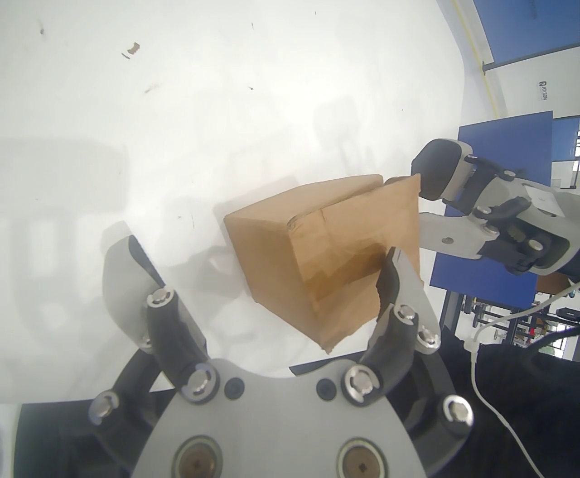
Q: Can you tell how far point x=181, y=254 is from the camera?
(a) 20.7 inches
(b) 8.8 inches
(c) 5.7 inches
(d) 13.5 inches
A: (c) 5.7 inches
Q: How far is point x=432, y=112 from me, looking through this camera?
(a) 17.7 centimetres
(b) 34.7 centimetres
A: (b) 34.7 centimetres
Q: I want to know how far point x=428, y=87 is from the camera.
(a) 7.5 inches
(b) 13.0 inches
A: (b) 13.0 inches
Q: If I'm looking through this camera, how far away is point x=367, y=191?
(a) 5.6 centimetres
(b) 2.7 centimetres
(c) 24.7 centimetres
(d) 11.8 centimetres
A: (d) 11.8 centimetres
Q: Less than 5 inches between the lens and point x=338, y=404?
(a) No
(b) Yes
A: (b) Yes
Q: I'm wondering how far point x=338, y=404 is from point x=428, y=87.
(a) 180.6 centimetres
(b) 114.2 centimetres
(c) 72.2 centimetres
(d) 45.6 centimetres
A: (d) 45.6 centimetres
